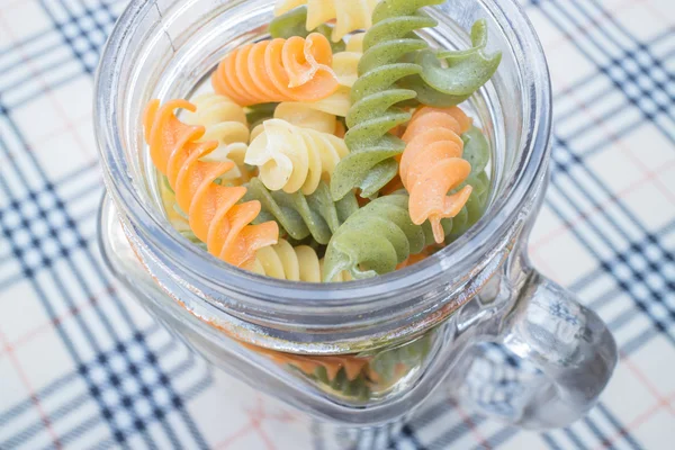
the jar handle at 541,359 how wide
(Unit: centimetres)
I'd say 2.5 centimetres.
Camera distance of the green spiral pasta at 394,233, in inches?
Somewhere near 7.7 inches.
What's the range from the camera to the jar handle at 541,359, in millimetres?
It's 236 millimetres away.
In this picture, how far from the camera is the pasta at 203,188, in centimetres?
Its depth is about 19.5 centimetres.
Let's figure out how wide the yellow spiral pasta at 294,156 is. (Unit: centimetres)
Approximately 1.1 centimetres.
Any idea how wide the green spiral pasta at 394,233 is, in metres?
Maybe 0.011 metres.
